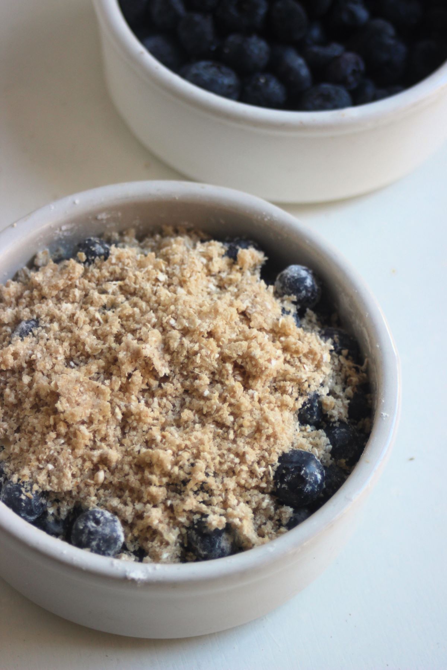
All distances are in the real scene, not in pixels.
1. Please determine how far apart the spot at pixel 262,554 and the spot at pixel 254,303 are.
0.058 m.
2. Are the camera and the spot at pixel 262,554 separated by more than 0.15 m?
Yes.
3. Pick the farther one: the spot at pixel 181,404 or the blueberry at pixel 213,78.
The blueberry at pixel 213,78.
